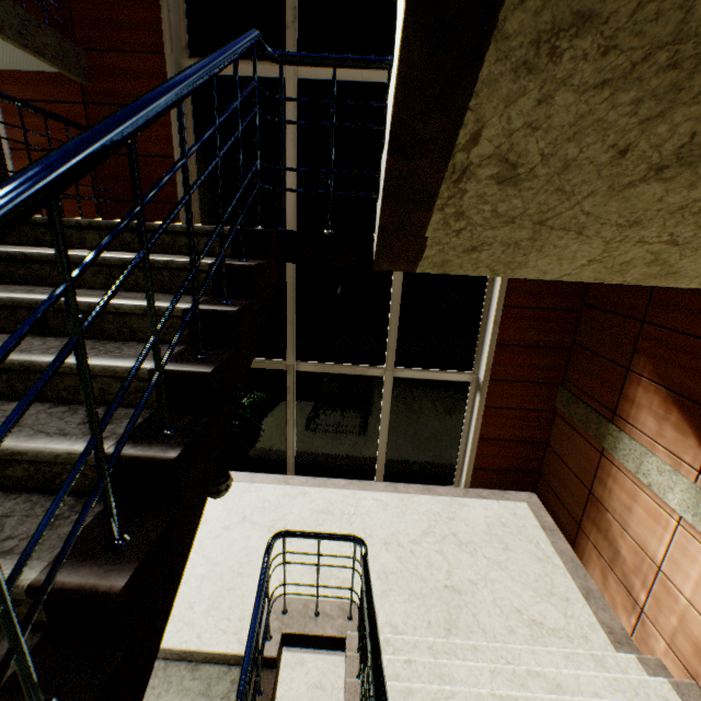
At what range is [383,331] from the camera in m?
4.78

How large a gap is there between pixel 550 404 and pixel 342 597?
3571mm

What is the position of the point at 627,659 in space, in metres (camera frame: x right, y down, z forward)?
(2.36, 2.64, 2.99)

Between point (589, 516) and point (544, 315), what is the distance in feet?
7.85

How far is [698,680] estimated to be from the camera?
269 centimetres

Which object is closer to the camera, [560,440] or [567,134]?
[567,134]

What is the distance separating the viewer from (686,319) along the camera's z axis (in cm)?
298

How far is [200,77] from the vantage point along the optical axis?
1233mm

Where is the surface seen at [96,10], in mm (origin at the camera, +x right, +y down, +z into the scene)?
(-2662, -3570, 3680)

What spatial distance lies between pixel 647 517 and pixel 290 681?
5955 millimetres

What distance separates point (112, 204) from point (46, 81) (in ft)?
4.45

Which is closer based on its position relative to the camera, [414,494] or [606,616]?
[606,616]

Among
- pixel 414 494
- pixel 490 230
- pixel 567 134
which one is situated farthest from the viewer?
pixel 414 494

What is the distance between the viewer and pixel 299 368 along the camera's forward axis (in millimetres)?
4973

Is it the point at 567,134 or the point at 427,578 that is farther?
the point at 427,578

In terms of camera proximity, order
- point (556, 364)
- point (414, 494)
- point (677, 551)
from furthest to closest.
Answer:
point (414, 494) → point (556, 364) → point (677, 551)

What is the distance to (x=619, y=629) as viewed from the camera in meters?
3.41

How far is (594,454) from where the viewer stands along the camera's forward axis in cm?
400

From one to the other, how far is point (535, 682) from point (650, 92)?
3686mm

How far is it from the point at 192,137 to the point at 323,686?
828cm

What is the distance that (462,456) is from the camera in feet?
17.3

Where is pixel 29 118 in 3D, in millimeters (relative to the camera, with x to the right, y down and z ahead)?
(-3679, -2651, 4012)

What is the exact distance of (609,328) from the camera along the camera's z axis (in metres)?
3.88
